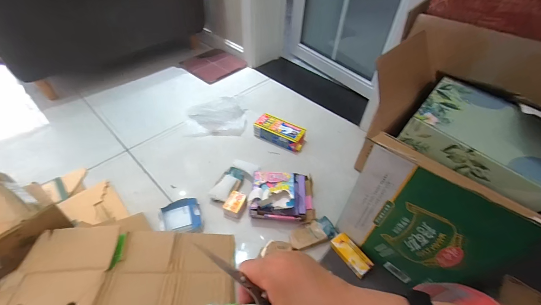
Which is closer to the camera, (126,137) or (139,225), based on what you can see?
(139,225)

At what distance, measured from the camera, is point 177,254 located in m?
0.655

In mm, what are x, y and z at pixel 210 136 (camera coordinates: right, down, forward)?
(-255, -68, 1073)

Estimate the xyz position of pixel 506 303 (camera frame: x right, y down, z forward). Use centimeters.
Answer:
(55.1, 35.1, 58.8)

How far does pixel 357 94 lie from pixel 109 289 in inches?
49.61

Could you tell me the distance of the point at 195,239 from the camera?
692 millimetres

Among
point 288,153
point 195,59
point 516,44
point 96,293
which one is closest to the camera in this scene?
point 516,44

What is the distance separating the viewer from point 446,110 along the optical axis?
17.24 inches

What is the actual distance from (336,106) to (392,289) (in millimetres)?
1058

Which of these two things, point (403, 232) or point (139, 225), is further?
point (139, 225)

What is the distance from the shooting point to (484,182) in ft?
1.340

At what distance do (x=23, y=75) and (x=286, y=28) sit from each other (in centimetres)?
127.6

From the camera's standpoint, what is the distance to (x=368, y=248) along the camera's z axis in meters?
0.706

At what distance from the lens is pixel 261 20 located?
1.302 metres

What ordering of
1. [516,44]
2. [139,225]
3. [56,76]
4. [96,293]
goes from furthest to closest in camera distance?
[56,76], [139,225], [96,293], [516,44]

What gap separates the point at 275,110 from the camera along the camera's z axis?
4.026 feet

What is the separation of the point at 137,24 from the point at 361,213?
4.966ft

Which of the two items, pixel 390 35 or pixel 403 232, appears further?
pixel 390 35

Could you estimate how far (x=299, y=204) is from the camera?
2.610ft

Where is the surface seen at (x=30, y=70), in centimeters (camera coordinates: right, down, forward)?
(-102.4, -34.9, 107.7)

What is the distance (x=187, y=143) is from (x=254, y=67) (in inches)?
25.40

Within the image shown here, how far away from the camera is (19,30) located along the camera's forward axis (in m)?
1.012

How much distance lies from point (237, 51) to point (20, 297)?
1.306m
